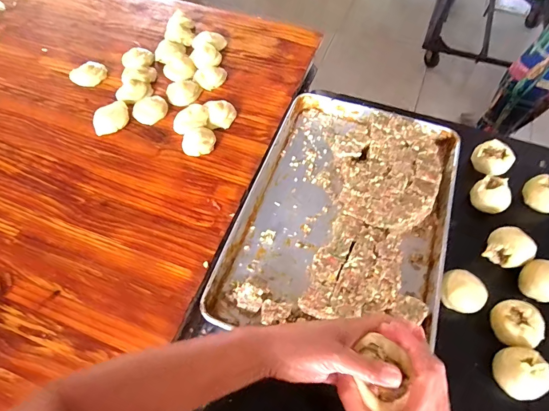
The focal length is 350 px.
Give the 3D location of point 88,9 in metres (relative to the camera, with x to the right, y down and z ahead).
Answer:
(-0.581, -0.612, 1.076)

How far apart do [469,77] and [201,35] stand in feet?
5.446

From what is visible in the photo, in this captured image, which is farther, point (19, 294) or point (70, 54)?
point (70, 54)

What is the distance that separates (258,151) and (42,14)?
3.128 ft

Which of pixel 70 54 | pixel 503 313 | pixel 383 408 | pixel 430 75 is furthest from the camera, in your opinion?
pixel 430 75

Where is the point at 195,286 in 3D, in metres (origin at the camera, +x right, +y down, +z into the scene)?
(-0.148, 0.151, 0.648)

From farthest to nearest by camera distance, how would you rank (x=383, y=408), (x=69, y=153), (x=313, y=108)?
1. (x=313, y=108)
2. (x=69, y=153)
3. (x=383, y=408)

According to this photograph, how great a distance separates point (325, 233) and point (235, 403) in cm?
36.3

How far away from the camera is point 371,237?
677 mm

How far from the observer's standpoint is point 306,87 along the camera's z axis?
0.958 metres

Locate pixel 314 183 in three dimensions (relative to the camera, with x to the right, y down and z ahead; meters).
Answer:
(0.094, -0.050, 0.808)

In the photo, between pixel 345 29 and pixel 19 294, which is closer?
pixel 19 294

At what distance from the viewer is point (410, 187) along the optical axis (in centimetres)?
73.4

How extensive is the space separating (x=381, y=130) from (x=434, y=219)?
0.234m

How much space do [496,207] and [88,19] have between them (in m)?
1.224

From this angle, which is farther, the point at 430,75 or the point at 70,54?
the point at 430,75

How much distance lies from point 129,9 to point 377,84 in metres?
1.454

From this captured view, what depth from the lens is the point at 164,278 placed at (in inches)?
25.68

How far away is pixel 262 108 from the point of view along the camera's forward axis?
0.885 metres

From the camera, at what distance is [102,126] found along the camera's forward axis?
2.720 ft

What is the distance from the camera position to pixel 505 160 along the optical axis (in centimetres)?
78.1

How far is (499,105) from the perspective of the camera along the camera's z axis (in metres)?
1.461

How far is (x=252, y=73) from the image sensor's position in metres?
0.931
